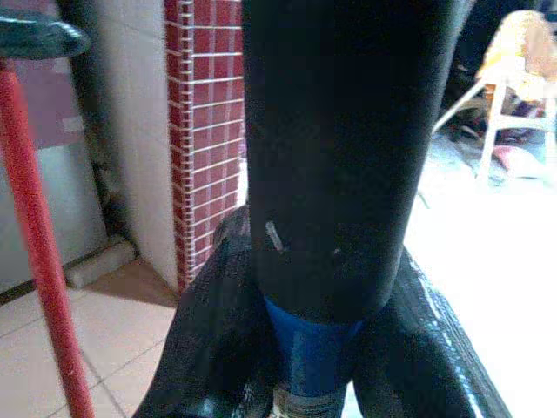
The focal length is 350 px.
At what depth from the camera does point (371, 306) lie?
0.190ft

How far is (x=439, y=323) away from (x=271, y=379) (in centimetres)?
3.1

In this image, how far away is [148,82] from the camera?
0.795 metres

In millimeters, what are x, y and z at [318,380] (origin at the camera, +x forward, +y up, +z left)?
(67, -34, -8)

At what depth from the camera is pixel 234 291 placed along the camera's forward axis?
2.37 inches

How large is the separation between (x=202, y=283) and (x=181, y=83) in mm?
703

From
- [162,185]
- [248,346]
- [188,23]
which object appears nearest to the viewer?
[248,346]

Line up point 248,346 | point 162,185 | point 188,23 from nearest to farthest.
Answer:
point 248,346
point 188,23
point 162,185

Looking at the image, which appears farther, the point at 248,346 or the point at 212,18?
the point at 212,18

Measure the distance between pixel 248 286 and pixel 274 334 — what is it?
1.0cm

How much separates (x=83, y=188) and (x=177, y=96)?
1.510 ft

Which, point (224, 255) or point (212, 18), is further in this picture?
point (212, 18)

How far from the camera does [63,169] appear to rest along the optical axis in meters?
0.913

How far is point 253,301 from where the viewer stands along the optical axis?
0.060 meters

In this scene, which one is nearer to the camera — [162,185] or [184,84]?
[184,84]

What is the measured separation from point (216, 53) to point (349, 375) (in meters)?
0.737

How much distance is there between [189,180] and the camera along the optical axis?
2.658ft

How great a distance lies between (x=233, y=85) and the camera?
30.79 inches

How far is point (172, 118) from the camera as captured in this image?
760mm

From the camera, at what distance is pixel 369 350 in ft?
0.207

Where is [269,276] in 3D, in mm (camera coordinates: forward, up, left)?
(59, -12, 2)

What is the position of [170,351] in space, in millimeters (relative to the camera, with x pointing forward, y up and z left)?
(58, -24, 18)

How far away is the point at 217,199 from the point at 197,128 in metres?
0.213
